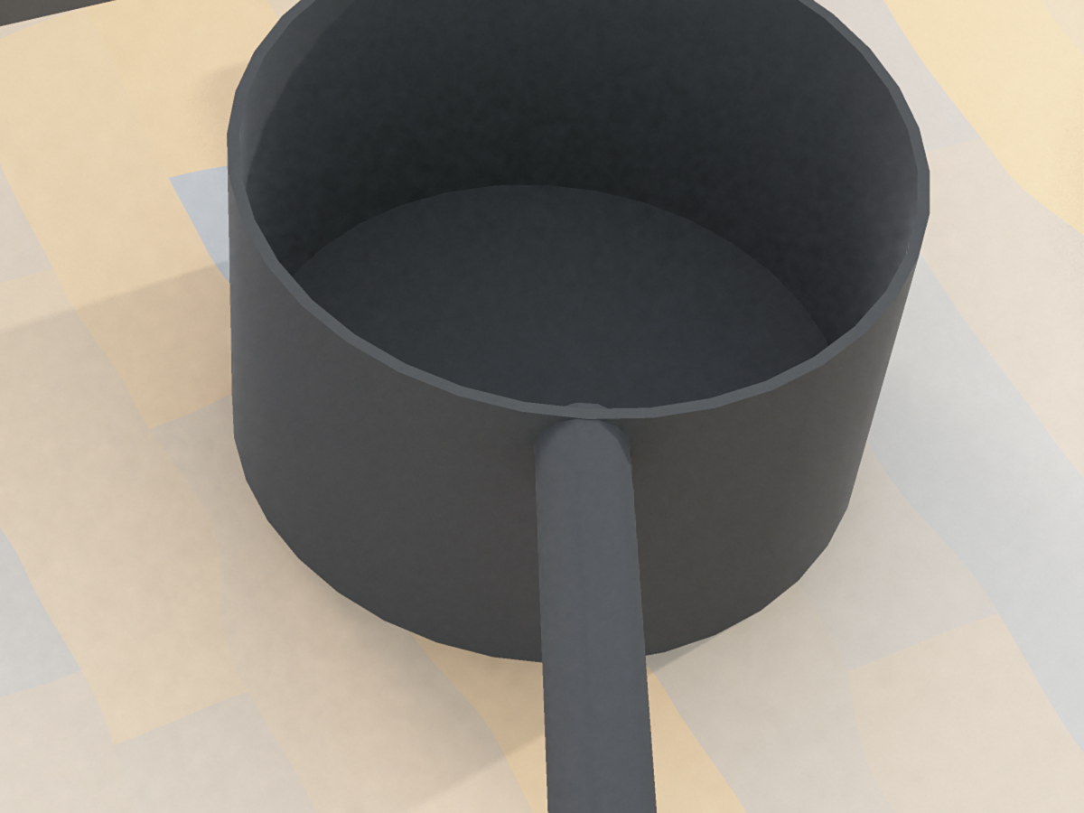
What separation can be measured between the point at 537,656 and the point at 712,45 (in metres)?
0.172

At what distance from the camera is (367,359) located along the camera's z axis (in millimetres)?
760

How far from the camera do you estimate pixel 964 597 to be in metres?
0.849

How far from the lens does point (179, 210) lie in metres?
0.915

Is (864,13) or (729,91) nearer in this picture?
(729,91)

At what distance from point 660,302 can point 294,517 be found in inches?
5.15

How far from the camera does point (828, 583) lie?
848mm

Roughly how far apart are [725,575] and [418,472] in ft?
0.280

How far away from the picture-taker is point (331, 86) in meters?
0.863

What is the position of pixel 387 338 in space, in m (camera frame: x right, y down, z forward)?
(-0.041, -0.018, 0.885)

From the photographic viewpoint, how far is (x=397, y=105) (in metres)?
0.888

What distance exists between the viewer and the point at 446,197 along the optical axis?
3.022 feet

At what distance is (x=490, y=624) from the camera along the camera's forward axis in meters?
0.814

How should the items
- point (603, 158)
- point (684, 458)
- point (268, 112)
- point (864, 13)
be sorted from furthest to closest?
point (864, 13)
point (603, 158)
point (268, 112)
point (684, 458)

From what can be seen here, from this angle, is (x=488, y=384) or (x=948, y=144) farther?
(x=948, y=144)

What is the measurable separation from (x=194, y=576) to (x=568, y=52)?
176mm

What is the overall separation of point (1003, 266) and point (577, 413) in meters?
0.216

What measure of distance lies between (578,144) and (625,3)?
0.052m

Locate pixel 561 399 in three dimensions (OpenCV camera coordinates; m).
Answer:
(0.005, -0.002, 0.876)

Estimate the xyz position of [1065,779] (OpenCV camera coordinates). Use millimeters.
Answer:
(127, 90, 814)

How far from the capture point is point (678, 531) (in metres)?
0.790

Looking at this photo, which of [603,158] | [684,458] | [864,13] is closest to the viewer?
[684,458]
